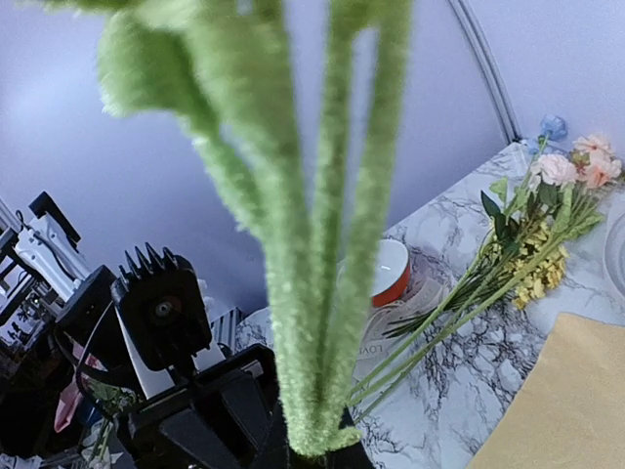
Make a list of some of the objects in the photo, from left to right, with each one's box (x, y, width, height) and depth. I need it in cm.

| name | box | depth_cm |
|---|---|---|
| pink cloth | [54, 342, 48, 91] | 61.7 |
| artificial flower bouquet | [350, 116, 273, 302] | 35.6 |
| white printed ribbon | [354, 277, 94, 103] | 43.3 |
| orange bowl | [371, 239, 39, 68] | 45.8 |

